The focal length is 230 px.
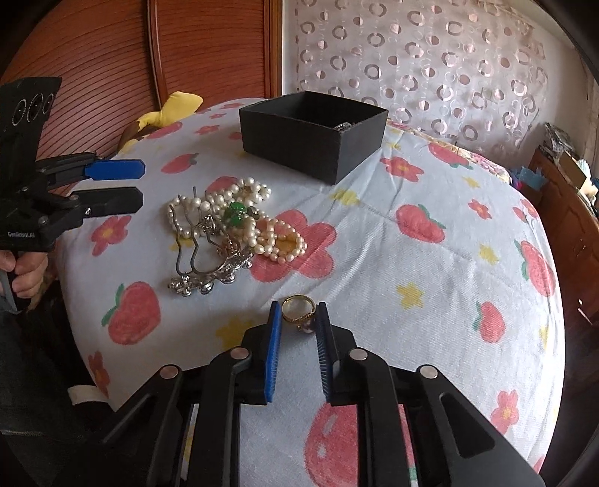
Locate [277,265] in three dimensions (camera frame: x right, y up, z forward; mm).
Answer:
(-14, -8, 153)

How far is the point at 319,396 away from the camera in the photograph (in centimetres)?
10.1

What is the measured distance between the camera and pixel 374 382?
2.47 inches

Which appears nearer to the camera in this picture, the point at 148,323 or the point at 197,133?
the point at 148,323

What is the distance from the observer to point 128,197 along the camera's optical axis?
11.5 cm

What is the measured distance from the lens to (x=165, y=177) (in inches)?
9.00

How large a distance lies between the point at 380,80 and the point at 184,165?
2014 millimetres

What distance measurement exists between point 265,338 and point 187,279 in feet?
0.25

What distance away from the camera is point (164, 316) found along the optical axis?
0.12m

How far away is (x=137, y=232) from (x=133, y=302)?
0.07 m

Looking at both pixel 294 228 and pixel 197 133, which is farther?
pixel 197 133

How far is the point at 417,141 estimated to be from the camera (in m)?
0.31

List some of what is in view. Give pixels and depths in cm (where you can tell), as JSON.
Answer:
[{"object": "flowered sheet", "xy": [411, 244], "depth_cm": 16.7}, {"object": "gold ring", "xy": [297, 308]}]

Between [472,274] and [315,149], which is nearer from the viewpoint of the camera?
[472,274]

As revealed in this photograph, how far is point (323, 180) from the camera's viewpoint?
213 millimetres

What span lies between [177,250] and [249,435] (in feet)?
0.44

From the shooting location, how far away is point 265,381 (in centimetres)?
7.0

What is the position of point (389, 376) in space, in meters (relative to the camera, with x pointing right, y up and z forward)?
(0.030, -0.042, 0.065)
